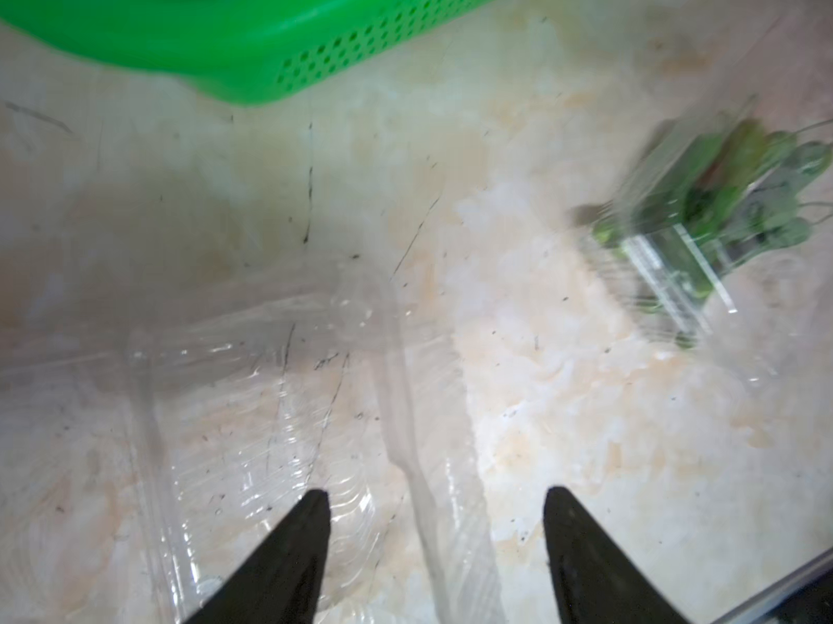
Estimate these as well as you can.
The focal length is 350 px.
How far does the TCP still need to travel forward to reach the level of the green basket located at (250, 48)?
4.5 centimetres.
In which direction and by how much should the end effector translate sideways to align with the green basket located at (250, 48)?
4.7 centimetres left.
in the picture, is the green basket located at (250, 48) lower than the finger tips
No.
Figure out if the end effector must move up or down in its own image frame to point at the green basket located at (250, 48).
Up.
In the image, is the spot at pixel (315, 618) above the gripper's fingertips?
No.
